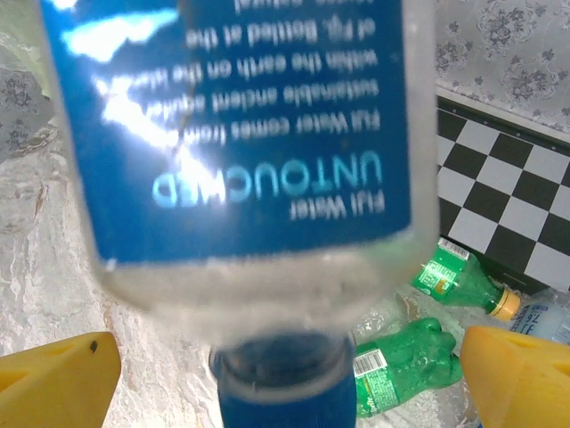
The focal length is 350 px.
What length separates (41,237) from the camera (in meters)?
0.477

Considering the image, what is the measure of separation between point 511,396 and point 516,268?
331 mm

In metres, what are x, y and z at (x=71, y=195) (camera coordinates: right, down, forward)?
(-0.313, -0.027, 0.503)

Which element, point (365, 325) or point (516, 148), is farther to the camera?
point (516, 148)

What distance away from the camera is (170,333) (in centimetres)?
39.9

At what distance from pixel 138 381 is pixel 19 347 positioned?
0.162 meters

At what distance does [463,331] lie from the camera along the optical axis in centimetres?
36.7

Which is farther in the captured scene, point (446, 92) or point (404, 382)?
point (446, 92)

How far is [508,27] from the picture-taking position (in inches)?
16.41

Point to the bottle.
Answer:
[241,134]

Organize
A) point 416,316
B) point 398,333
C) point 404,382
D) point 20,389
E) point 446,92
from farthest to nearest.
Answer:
point 446,92 → point 416,316 → point 398,333 → point 404,382 → point 20,389

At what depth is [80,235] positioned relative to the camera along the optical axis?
47.2 cm

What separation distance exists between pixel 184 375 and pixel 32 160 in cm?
42.2

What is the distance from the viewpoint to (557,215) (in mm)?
369

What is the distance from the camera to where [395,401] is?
0.304 m

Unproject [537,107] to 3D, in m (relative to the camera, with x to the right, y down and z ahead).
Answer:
(0.346, -0.147, 0.473)

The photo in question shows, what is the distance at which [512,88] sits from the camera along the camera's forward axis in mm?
473

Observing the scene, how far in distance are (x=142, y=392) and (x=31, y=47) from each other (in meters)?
0.345
